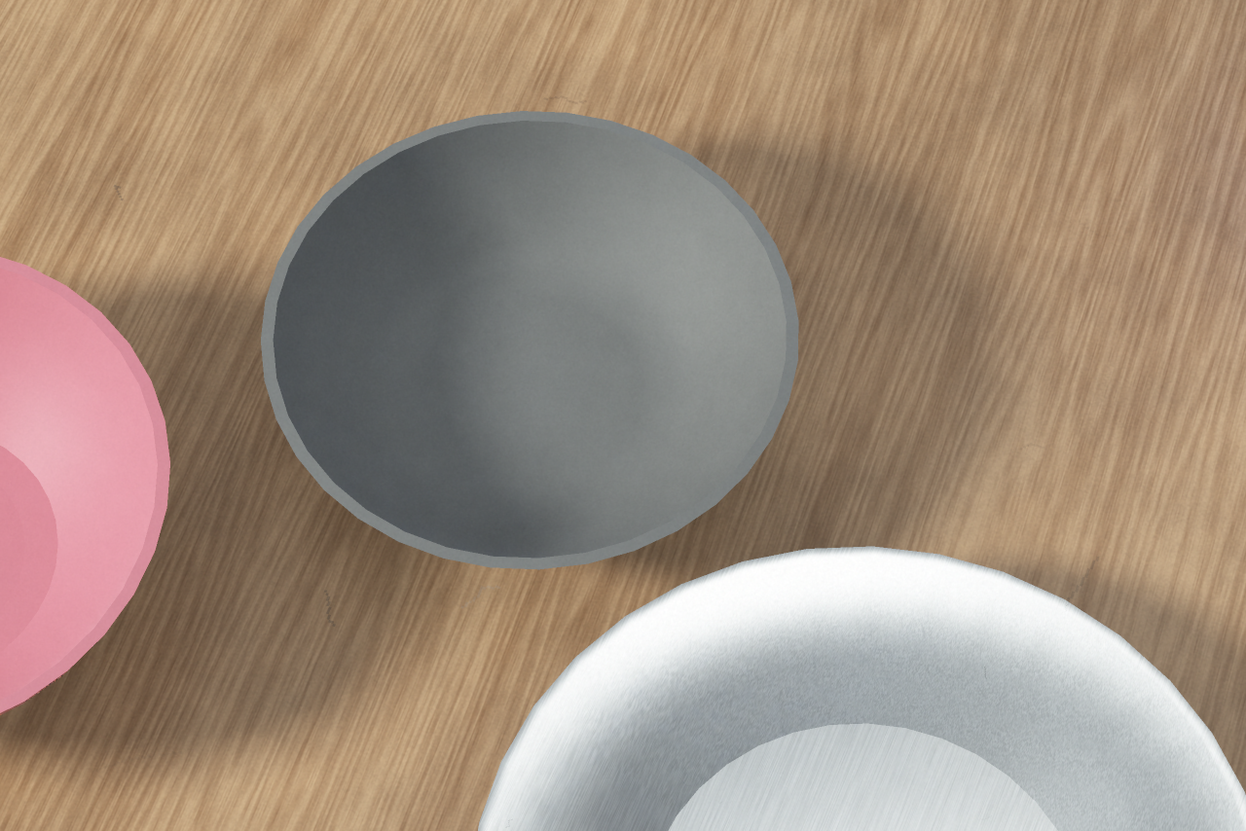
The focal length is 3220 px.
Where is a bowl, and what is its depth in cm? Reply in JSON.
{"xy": [530, 340], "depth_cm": 81.2}
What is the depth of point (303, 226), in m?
0.795
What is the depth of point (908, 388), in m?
0.811
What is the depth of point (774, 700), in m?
0.759
